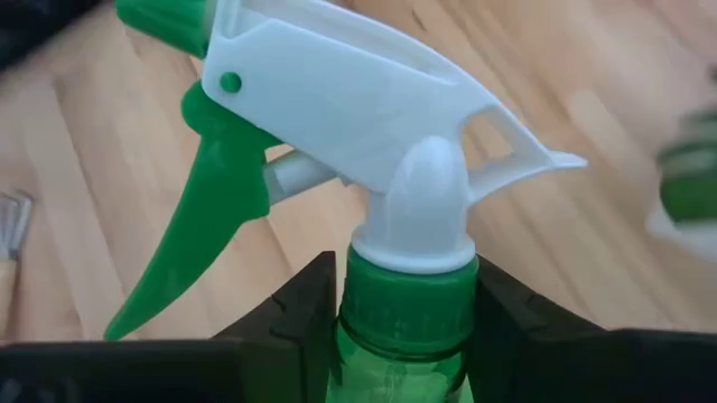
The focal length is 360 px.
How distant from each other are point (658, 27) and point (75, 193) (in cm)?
49.0

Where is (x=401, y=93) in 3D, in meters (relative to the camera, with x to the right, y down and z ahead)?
(0.008, -0.019, 0.063)

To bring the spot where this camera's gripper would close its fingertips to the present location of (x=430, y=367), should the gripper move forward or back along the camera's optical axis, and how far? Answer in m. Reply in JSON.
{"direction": "back", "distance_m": 0.035}

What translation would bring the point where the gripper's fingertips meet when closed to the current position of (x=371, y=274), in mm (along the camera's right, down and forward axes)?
(-8, -4, -37)

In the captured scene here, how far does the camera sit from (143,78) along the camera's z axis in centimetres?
33.7

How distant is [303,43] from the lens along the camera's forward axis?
0.197 ft

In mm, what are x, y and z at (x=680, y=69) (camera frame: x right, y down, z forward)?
(224, -92, 249)

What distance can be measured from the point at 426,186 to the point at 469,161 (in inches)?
8.28

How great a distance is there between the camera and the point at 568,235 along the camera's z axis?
24.3 centimetres

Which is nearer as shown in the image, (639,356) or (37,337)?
(639,356)

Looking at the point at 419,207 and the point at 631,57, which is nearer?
the point at 419,207

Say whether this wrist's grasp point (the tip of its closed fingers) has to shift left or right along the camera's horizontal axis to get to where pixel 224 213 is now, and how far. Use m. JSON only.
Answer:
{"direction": "left", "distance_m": 0.039}

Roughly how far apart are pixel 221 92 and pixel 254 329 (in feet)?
0.137

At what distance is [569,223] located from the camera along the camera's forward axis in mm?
244

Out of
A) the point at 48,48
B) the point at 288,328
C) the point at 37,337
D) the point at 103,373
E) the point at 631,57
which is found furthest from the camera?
the point at 48,48

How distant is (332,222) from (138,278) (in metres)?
0.170

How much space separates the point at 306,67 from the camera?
0.202 feet

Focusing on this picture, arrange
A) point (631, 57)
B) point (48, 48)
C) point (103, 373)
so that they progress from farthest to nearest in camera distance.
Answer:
point (48, 48), point (631, 57), point (103, 373)

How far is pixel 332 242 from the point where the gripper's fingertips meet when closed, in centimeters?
16.6

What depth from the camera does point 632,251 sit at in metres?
0.234

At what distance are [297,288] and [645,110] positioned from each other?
285mm

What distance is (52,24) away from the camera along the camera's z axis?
354mm

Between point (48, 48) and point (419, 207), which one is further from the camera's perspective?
point (48, 48)

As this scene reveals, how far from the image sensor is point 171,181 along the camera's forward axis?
31.0 cm

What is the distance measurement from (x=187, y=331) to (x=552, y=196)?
11.35 inches

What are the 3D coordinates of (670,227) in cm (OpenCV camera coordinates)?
(19.3, 1.5, 22.1)

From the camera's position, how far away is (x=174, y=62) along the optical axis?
334 mm
